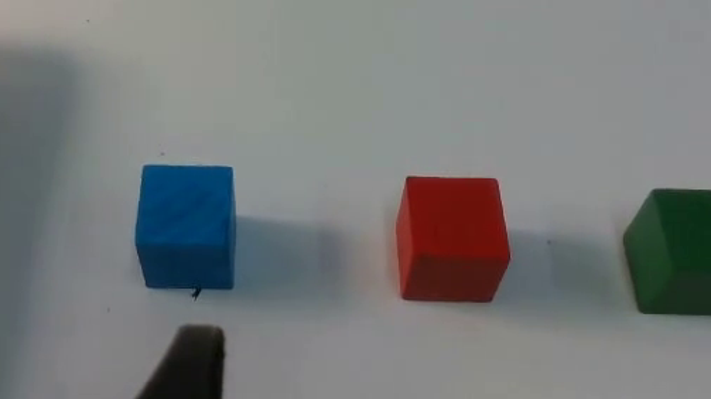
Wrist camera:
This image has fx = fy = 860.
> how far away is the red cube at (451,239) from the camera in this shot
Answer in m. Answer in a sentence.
The z-distance from the camera to the red cube at (451,239) is 0.417 m.
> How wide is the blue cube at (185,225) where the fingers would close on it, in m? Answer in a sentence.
For the blue cube at (185,225), the width is 0.049 m.
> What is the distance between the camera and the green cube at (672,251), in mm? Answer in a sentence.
Measured from the camera, the green cube at (672,251) is 417 mm away.
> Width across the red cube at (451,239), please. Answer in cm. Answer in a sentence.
The breadth of the red cube at (451,239) is about 5.8 cm.
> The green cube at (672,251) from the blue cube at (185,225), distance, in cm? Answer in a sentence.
The blue cube at (185,225) lies at a distance from the green cube at (672,251) of about 23.4 cm.
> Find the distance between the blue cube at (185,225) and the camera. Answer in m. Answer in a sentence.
The depth of the blue cube at (185,225) is 0.423 m.
